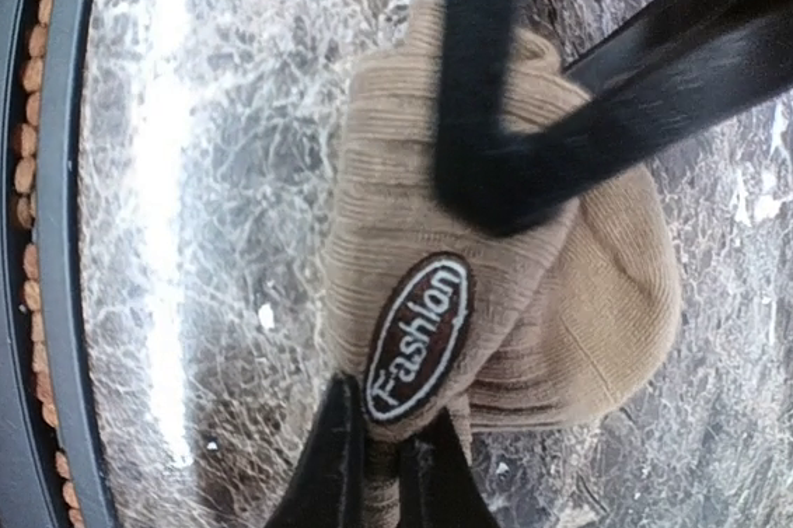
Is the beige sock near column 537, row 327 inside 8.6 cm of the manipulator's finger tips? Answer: yes
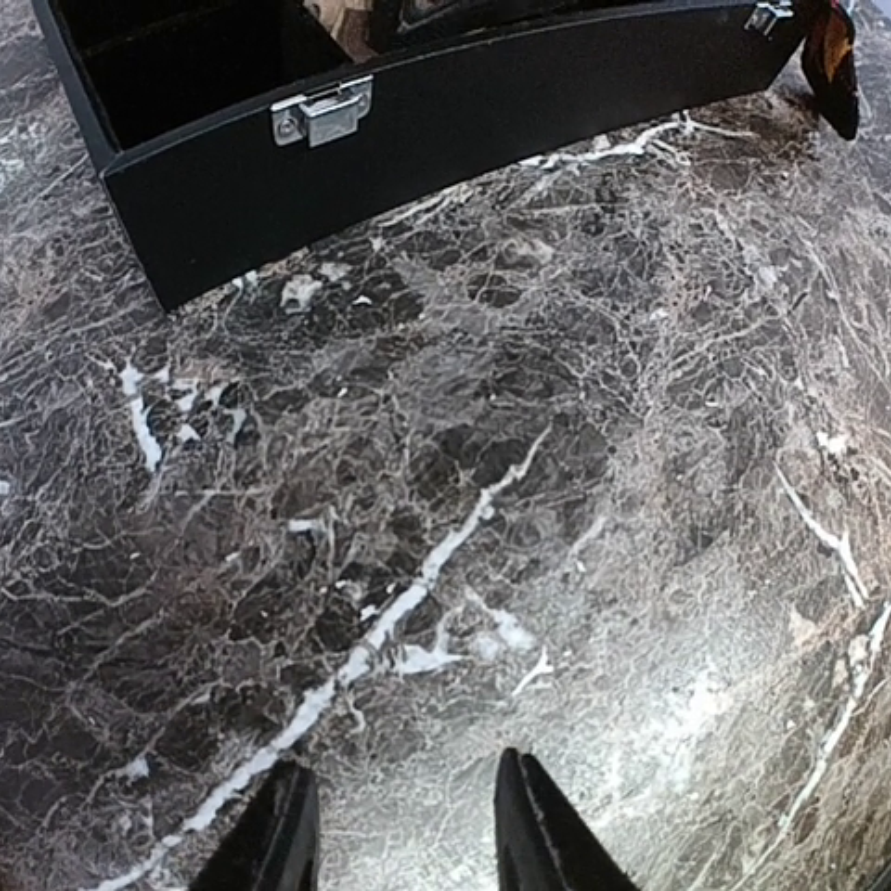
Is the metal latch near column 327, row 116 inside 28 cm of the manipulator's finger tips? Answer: yes
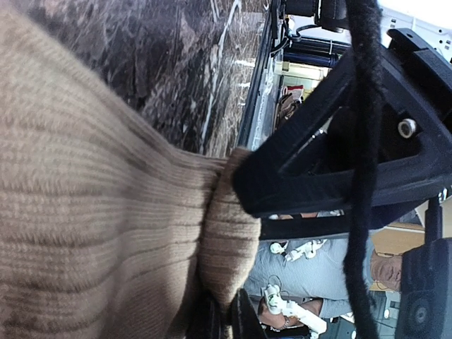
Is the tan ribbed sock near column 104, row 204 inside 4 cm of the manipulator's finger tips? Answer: no
